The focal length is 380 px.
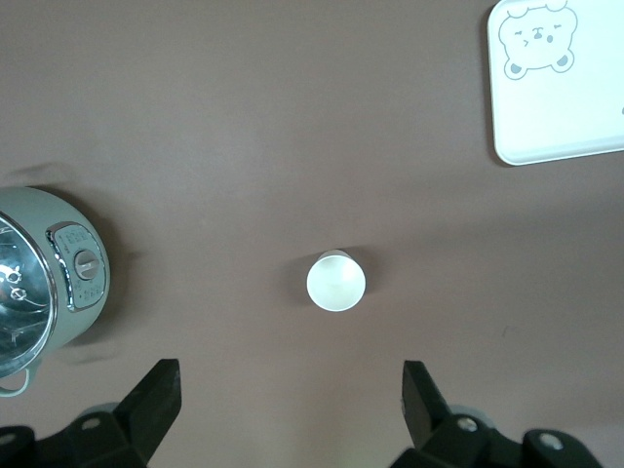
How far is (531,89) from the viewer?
0.519 metres

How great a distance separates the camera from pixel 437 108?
0.532 m

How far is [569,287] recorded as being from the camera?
57.1 cm

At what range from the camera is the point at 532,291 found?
1.884ft

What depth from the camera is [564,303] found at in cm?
57.6

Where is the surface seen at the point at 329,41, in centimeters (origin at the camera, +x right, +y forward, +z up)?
(1.9, 52.1, 27.3)

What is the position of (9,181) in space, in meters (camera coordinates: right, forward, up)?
(-0.469, 0.575, 0.087)

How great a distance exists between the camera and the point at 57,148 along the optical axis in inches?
22.15

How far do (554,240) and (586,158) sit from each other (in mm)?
124

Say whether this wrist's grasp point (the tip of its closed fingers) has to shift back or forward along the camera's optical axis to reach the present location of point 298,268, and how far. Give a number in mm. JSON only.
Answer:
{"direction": "forward", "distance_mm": 419}

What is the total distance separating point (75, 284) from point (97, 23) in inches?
14.35

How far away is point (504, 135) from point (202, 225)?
18.10 inches

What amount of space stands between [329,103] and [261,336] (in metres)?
0.372

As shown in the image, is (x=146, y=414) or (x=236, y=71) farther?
(x=236, y=71)

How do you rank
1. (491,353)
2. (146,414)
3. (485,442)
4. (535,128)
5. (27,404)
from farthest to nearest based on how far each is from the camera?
(27,404) > (491,353) > (535,128) > (146,414) > (485,442)

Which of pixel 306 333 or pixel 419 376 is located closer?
pixel 419 376

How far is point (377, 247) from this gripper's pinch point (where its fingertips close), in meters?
0.424

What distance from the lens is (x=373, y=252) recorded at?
57.4 cm

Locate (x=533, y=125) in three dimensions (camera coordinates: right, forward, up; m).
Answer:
(0.307, 0.527, 0.159)

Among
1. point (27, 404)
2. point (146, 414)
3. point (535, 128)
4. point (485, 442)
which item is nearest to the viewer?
point (485, 442)

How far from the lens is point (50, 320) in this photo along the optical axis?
0.472m

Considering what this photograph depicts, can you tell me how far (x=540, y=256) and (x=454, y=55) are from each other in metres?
0.320

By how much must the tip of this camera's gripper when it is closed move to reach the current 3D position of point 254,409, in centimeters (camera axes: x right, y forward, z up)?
(-9.0, 46.6, -22.4)

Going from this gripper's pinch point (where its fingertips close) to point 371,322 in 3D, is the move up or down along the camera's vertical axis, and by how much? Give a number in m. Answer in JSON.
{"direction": "down", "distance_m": 0.070}

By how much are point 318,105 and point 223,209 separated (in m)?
0.206

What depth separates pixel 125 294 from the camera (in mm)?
602

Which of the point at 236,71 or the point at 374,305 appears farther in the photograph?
the point at 374,305
